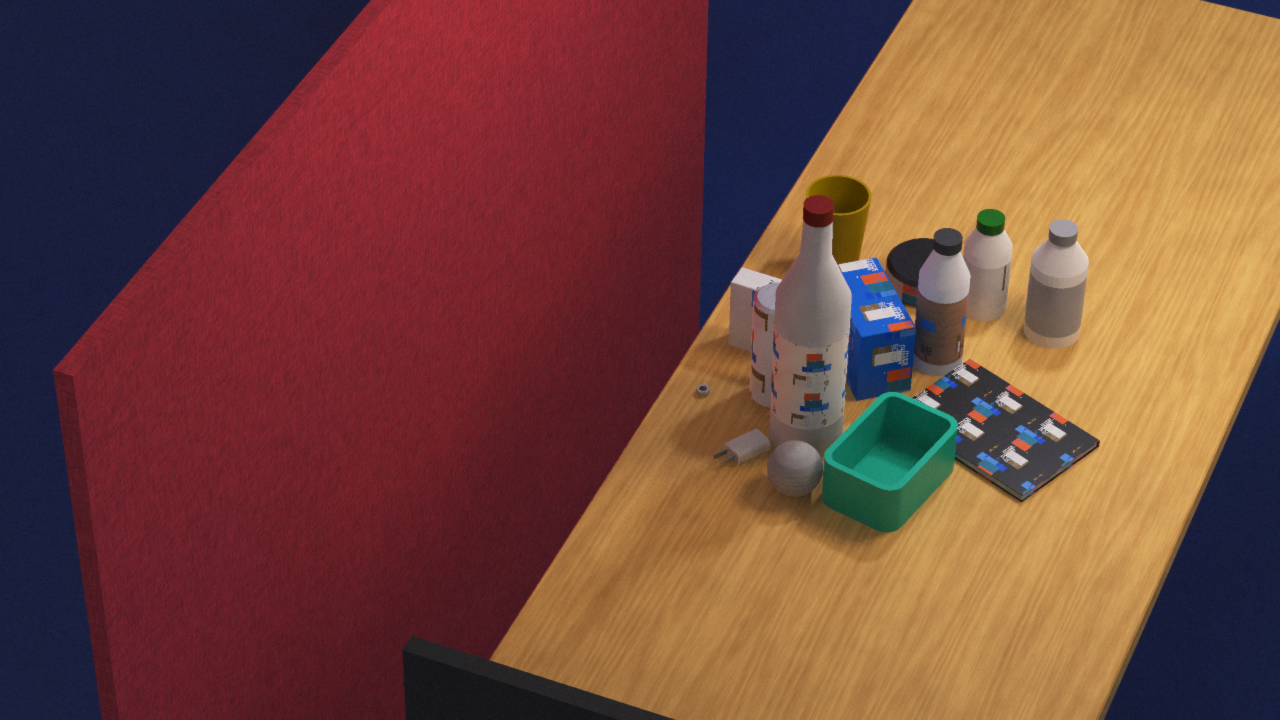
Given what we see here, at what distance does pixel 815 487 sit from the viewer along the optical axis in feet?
11.012

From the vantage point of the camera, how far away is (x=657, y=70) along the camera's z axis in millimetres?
4246

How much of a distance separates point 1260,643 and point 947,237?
1254mm

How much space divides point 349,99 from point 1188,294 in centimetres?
94.8

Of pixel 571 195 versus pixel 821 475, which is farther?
pixel 571 195

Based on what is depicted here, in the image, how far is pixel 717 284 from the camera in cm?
501.3

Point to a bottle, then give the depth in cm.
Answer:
(811, 338), 331.0 cm

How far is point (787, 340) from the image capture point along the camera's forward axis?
3325mm

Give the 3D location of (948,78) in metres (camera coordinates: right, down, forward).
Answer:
(0.363, -0.331, 3.919)

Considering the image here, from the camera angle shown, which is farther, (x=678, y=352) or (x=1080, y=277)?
(x=678, y=352)

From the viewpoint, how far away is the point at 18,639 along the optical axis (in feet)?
14.554

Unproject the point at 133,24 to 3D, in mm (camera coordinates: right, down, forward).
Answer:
(-838, -555, 5510)

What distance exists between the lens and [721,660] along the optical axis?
3.197m

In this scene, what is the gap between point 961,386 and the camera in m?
3.488

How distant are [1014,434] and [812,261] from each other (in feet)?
1.046

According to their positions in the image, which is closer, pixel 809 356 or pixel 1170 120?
pixel 809 356

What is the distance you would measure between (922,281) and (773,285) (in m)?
0.160

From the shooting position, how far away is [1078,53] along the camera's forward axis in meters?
3.960
